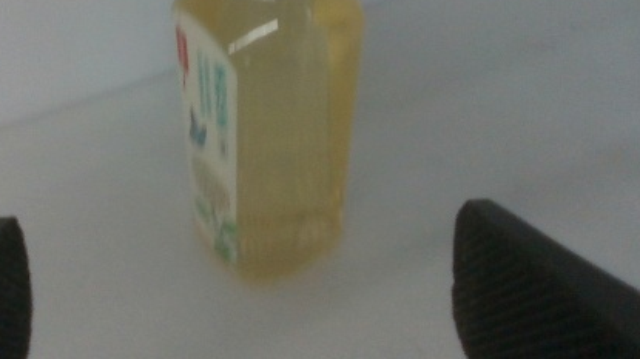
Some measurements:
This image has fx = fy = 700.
Prompt: Give the two-axis move, ignoring depth, that centers the gripper on the bottle.
Response: 1.1 centimeters right / 1.0 centimeters up.

Prompt: How far is the bottle beyond where the jaws currently end, along the gripper axis?
Response: 13.2 centimeters.

